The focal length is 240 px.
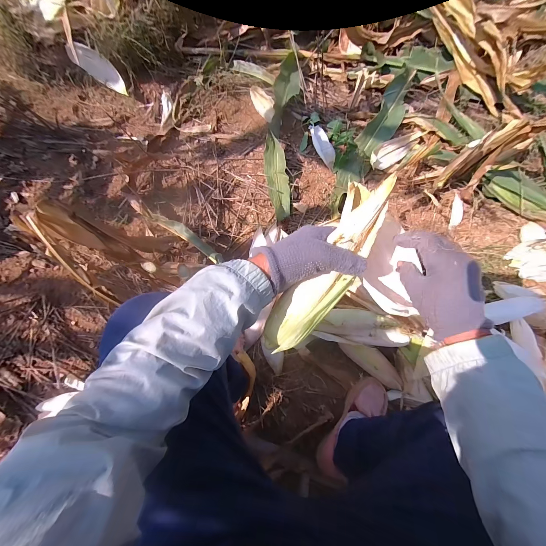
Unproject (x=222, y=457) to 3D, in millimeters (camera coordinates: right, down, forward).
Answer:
(-63, 227, 297)

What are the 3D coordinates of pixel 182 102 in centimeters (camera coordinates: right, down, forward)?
(-32.6, -61.4, 86.7)

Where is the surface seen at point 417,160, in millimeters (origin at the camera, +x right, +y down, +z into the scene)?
(460, -357, 766)

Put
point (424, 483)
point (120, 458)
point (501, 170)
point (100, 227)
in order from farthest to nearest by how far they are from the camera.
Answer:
point (501, 170) → point (100, 227) → point (424, 483) → point (120, 458)

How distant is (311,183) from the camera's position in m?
0.820

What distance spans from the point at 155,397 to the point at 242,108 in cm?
98.1

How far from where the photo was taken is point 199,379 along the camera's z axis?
0.724ft

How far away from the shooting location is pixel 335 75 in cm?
96.3

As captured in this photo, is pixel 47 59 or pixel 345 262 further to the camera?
pixel 47 59

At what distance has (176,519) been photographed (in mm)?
260

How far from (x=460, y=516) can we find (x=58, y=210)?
0.684 meters

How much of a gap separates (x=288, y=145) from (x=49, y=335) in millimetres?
929

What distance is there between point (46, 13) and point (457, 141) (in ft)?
4.629

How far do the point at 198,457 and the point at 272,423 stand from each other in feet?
1.150

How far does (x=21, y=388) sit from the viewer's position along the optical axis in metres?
0.642

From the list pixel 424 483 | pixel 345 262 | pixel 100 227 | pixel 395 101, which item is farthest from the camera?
pixel 395 101

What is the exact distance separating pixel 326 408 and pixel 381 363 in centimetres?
17.8

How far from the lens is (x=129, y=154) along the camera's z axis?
83.0 cm

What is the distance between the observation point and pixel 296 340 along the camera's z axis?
281mm

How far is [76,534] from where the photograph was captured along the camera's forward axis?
0.430 feet

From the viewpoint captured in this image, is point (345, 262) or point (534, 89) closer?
point (345, 262)

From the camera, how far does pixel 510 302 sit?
1.979ft
